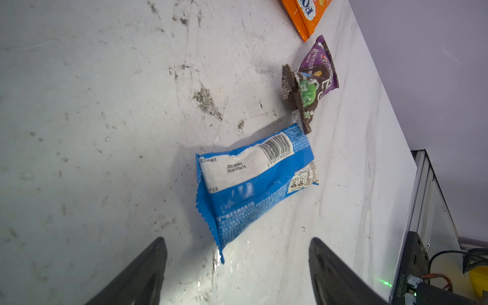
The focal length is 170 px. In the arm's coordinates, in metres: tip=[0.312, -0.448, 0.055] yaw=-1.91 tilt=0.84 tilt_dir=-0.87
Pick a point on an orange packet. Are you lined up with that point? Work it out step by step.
Orange packet: at (305, 11)
Where the gripper would land if lowered vertically: (222, 240)
Gap right in the picture ≈ 0.095 m
Gap up in the picture ≈ 0.218 m
Picture right, in the arm's axes = (cos(yaw), sin(yaw)) = (cos(-1.91), sin(-1.91)) = (-0.333, -0.943)
Picture up, in the arm's axes = (-sin(yaw), cos(yaw)) = (0.943, -0.333)
Move = gap right * picture right + gap up * picture up = 0.095 * (-0.333, -0.943) + 0.218 * (0.943, -0.333) = (0.174, -0.162) m
Target = tip + move = (0.312, -0.448) + (0.174, -0.162) = (0.486, -0.610) m
Length of the move = sqrt(0.174^2 + (-0.162)^2) = 0.238 m
Lined up (within 0.02 m)? 0.238 >= 0.02, so no
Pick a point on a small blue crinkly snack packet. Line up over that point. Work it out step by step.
Small blue crinkly snack packet: at (251, 176)
Where the gripper would land if lowered vertically: (222, 240)
Gap right in the picture ≈ 0.019 m
Gap up in the picture ≈ 0.040 m
Picture right, in the arm's axes = (cos(yaw), sin(yaw)) = (cos(-1.91), sin(-1.91)) = (-0.333, -0.943)
Picture up, in the arm's axes = (-sin(yaw), cos(yaw)) = (0.943, -0.333)
Move = gap right * picture right + gap up * picture up = 0.019 * (-0.333, -0.943) + 0.040 * (0.943, -0.333) = (0.031, -0.031) m
Target = tip + move = (0.312, -0.448) + (0.031, -0.031) = (0.343, -0.479) m
Length of the move = sqrt(0.031^2 + (-0.031)^2) = 0.044 m
Lined up before moving (within 0.02 m)? 0.044 >= 0.02, so no
